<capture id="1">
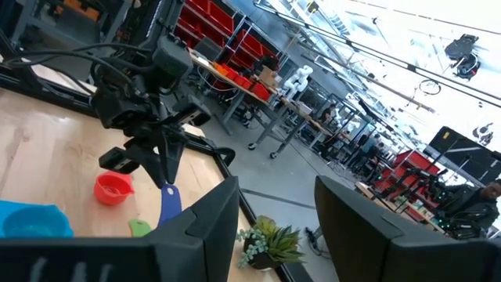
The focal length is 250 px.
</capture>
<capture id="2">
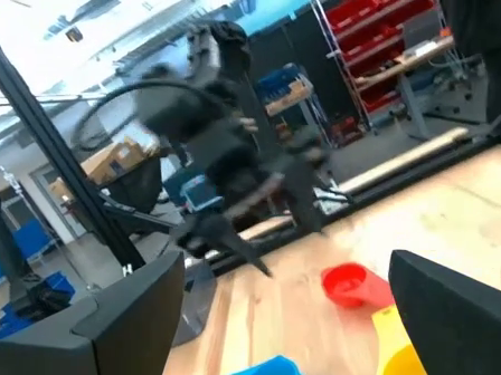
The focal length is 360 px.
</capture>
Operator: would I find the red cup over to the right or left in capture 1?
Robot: left
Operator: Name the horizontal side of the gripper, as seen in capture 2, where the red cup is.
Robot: right
